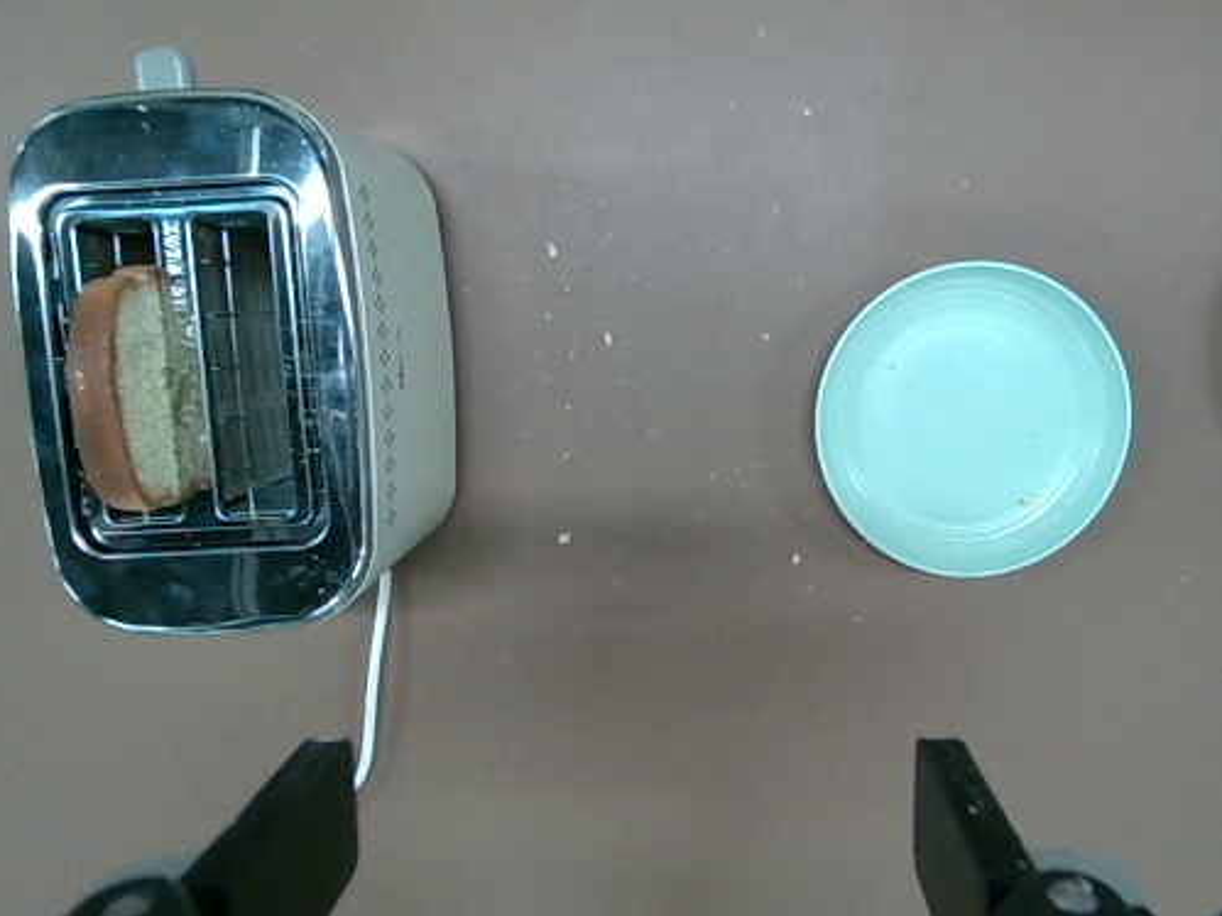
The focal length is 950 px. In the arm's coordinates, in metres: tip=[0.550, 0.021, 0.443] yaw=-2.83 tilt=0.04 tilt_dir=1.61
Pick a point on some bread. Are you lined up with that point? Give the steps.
Bread: pixel (133, 371)
Going straight down, the gripper lands at: (690, 407)
Offset right in the picture: about -0.226 m
Offset up in the picture: about 0.049 m
Picture right, in the arm's axes = (cos(yaw), sin(yaw)) = (cos(-2.83), sin(-2.83)) = (-0.952, -0.307)
Picture up, in the arm's axes = (-sin(yaw), cos(yaw)) = (0.307, -0.952)
Move = offset right * picture right + offset up * picture up = -0.226 * (-0.952, -0.307) + 0.049 * (0.307, -0.952) = (0.230, 0.023) m
New position = tip + move = (0.550, 0.021) + (0.230, 0.023) = (0.780, 0.044) m
Length of the move = sqrt(0.230^2 + 0.023^2) = 0.231 m
Lined up (within 0.02 m)? 0.231 >= 0.02, so no
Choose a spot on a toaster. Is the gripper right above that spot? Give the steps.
Toaster: pixel (290, 231)
Going straight down, the gripper lands at: (690, 407)
Offset right in the picture: about -0.171 m
Offset up in the picture: about 0.106 m
Picture right, in the arm's axes = (cos(yaw), sin(yaw)) = (cos(-2.83), sin(-2.83)) = (-0.952, -0.307)
Picture up, in the arm's axes = (-sin(yaw), cos(yaw)) = (0.307, -0.952)
Move = offset right * picture right + offset up * picture up = -0.171 * (-0.952, -0.307) + 0.106 * (0.307, -0.952) = (0.195, -0.048) m
New position = tip + move = (0.550, 0.021) + (0.195, -0.048) = (0.745, -0.027) m
Length of the move = sqrt(0.195^2 + (-0.048)^2) = 0.201 m
Lined up (within 0.02 m)? 0.201 >= 0.02, so no
